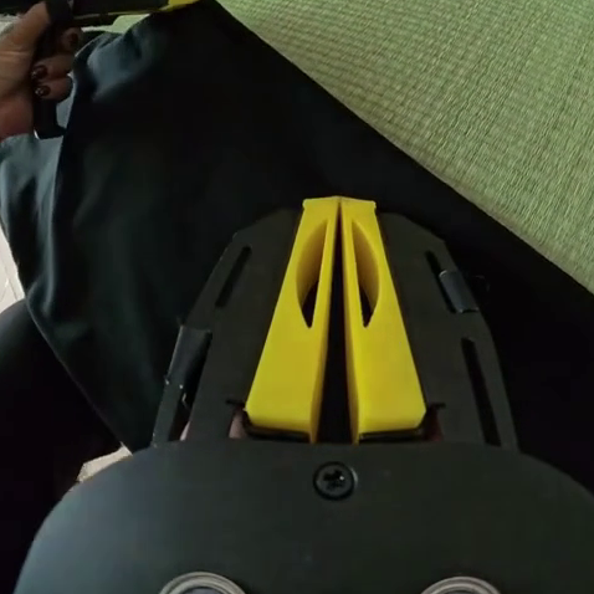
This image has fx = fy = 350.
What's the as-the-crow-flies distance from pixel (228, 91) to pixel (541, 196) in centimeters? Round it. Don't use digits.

thirty-four centimetres

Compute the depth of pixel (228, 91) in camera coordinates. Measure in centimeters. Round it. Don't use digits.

thirty-four centimetres

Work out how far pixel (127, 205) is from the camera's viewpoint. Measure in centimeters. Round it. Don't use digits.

thirty-nine centimetres

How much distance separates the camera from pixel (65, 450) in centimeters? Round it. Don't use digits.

forty-six centimetres

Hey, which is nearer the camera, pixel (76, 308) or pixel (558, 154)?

pixel (558, 154)

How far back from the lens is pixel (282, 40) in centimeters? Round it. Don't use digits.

thirty-five centimetres

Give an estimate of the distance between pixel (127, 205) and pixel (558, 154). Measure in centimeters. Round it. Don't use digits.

forty-six centimetres

